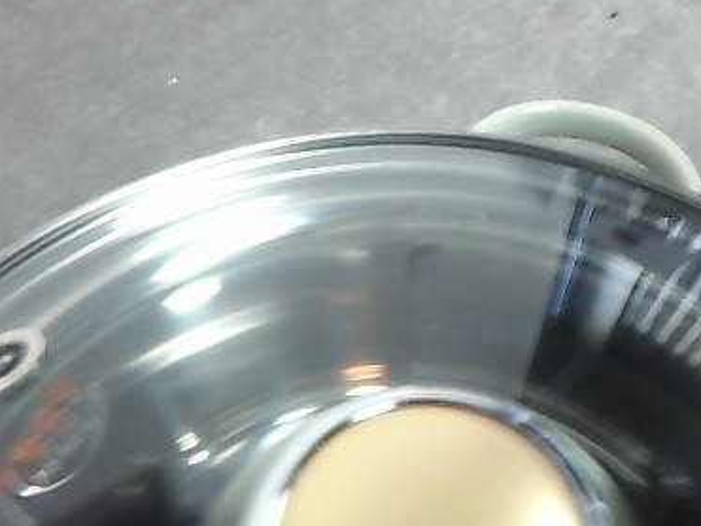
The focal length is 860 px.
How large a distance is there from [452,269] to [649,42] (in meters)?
0.291

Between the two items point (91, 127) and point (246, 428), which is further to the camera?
point (91, 127)

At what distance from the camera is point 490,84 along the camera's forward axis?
42.1cm

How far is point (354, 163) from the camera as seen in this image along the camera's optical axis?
0.665 feet

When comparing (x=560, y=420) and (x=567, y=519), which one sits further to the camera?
(x=560, y=420)

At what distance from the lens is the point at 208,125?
1.338 feet

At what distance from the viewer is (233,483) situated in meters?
0.126

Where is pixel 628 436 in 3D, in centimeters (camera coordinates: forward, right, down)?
(19.4, 6.5, 4.0)

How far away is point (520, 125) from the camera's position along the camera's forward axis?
24.9cm

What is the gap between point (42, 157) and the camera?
15.66 inches

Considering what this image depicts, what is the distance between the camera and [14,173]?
39.3 cm

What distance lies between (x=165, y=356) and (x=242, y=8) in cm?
30.6

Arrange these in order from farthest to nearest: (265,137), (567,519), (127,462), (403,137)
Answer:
(265,137) → (403,137) → (127,462) → (567,519)

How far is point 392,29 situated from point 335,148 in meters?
0.257

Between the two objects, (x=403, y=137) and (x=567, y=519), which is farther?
(x=403, y=137)

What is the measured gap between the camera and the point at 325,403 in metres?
0.193

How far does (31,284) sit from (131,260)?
0.021 metres

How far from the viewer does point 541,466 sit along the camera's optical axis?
0.354ft

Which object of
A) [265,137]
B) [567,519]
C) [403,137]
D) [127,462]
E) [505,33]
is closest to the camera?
[567,519]

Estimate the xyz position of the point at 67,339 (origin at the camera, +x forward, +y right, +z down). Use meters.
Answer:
(0.183, -0.059, 0.016)

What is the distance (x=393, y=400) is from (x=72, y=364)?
0.090m

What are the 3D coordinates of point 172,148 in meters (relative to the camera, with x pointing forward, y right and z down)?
(0.400, -0.080, -0.052)

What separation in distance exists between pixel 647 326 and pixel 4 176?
30.0 cm
